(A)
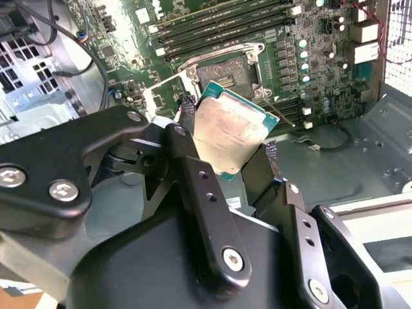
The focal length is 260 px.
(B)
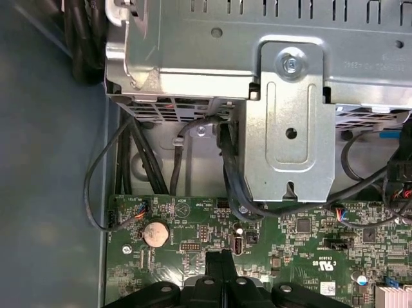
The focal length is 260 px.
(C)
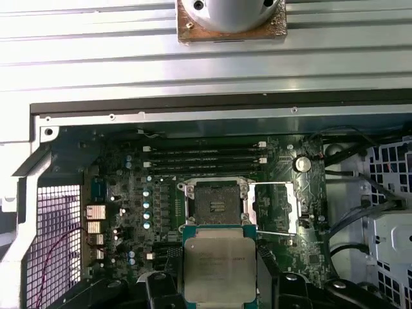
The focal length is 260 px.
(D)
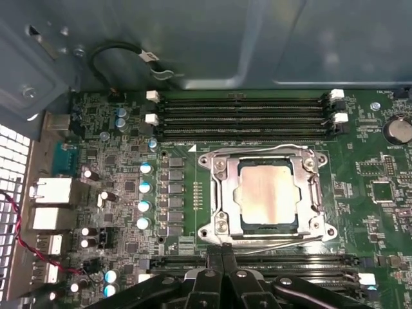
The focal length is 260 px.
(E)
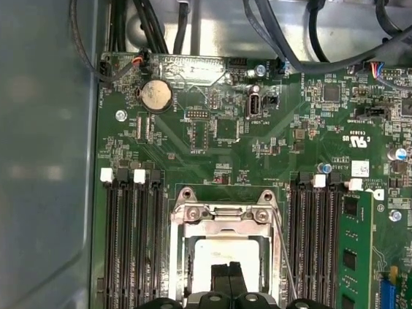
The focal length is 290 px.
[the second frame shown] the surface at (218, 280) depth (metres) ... 0.109
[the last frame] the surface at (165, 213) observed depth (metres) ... 0.196
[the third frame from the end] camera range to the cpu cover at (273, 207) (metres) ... 0.332
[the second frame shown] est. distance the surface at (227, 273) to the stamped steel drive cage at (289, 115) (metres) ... 0.084
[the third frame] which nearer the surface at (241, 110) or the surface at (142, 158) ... surface at (241, 110)
